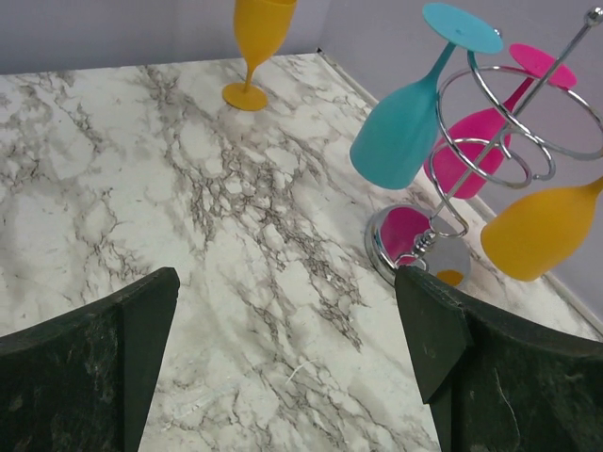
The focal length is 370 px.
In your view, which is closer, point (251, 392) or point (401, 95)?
point (251, 392)

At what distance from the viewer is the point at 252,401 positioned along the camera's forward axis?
33.4 cm

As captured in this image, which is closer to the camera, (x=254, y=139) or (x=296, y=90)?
(x=254, y=139)

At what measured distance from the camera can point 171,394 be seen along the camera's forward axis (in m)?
0.320

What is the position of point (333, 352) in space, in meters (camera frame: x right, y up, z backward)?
(0.031, -0.129, -0.383)

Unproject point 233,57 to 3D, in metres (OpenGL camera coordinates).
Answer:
(-0.135, 0.328, -0.712)

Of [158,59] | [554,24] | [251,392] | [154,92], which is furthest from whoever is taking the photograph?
[158,59]

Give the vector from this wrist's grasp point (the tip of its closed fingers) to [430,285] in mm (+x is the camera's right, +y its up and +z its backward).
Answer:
(47, 0, 33)

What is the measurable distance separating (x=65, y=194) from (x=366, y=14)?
0.608 m

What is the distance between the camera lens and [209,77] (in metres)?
0.623

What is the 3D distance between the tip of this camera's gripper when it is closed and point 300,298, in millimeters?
270

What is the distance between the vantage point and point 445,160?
453 mm

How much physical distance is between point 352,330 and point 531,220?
21.7cm

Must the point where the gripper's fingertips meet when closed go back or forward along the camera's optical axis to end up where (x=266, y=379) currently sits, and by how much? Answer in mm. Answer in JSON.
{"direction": "forward", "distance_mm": 200}

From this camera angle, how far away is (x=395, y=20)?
65.5 centimetres

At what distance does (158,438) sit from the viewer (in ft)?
0.979

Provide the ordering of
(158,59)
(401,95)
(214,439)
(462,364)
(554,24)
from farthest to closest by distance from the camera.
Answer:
(158,59), (554,24), (401,95), (214,439), (462,364)

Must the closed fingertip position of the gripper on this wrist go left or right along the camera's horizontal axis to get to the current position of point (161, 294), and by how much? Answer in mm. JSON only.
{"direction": "left", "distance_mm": 44}

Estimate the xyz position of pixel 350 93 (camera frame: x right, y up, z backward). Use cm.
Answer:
(9.0, 25.9, -71.5)

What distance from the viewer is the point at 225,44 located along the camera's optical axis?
2.269ft

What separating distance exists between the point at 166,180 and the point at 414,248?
325mm

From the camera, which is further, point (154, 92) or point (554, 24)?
point (154, 92)

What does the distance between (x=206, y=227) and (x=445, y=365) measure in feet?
1.215

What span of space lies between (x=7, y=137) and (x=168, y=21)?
1.026ft

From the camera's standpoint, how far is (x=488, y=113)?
421mm

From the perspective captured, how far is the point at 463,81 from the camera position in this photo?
0.590m

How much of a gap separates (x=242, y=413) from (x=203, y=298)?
0.119m
